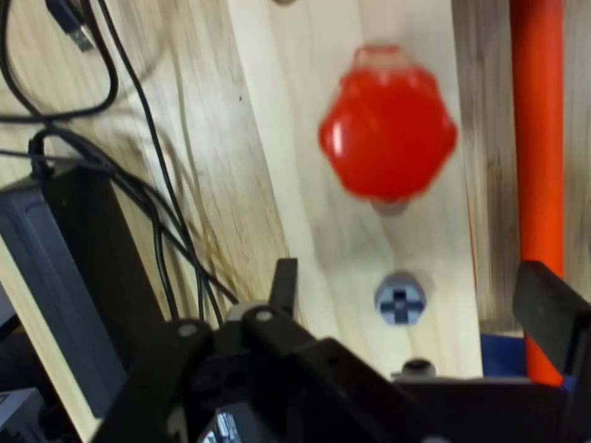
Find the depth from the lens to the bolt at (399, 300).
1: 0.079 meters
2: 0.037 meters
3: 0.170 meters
3
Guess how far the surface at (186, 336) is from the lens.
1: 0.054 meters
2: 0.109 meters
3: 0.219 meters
2
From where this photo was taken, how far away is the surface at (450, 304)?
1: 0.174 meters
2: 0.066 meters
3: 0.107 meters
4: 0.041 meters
1
